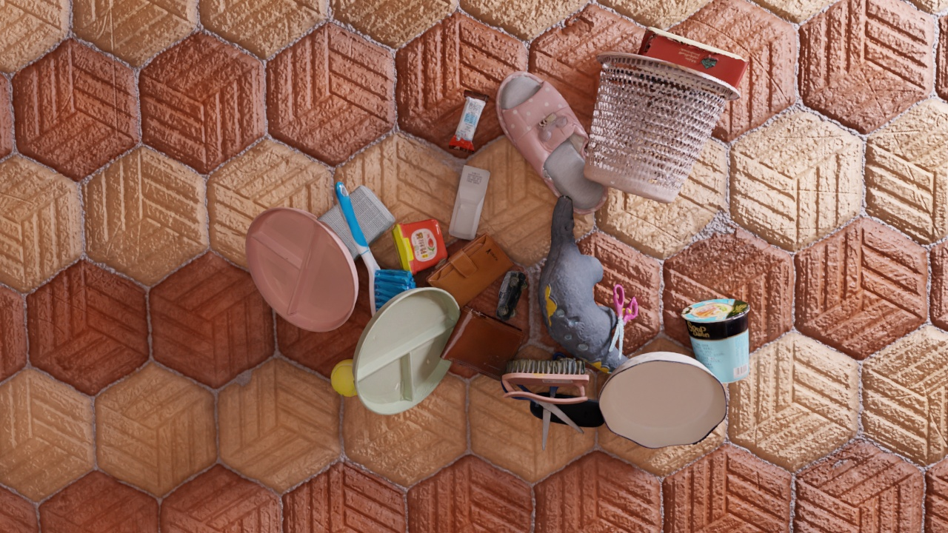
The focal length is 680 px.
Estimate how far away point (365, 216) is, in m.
1.113
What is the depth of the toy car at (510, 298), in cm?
117.9
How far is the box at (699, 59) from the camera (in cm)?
111.0
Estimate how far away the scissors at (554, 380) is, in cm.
118.4
